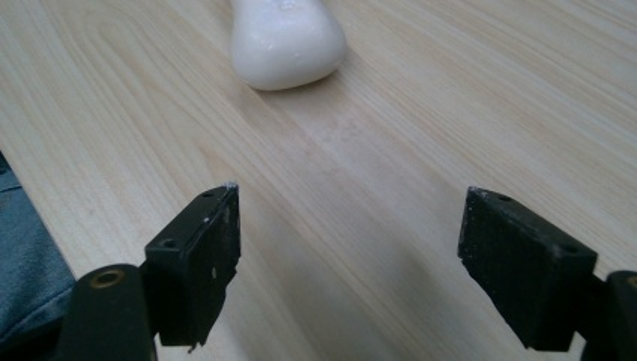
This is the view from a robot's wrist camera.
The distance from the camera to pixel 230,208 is 9 cm.
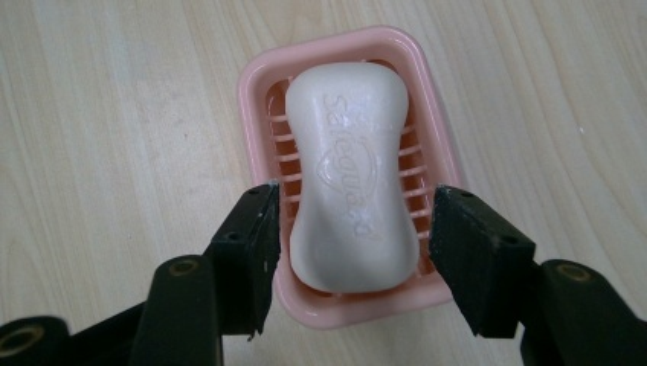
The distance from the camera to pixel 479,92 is 17 cm.
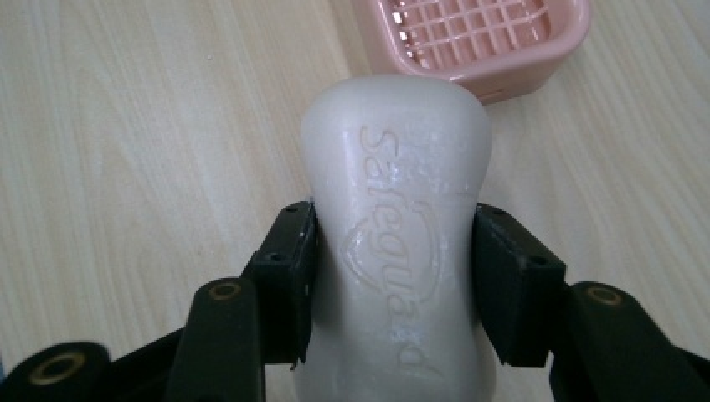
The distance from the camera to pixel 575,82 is 17 cm.
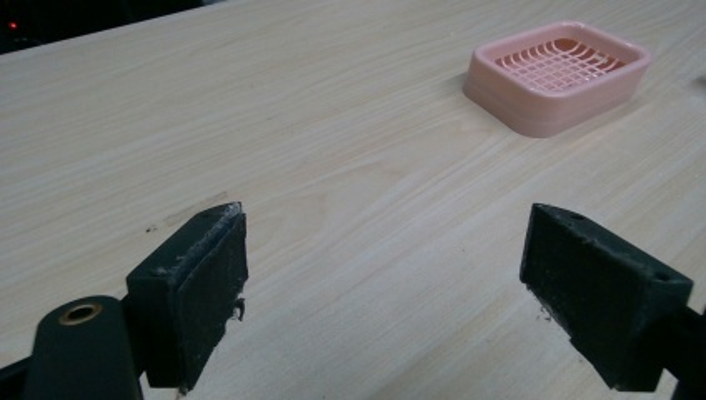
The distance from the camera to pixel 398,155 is 25 cm.
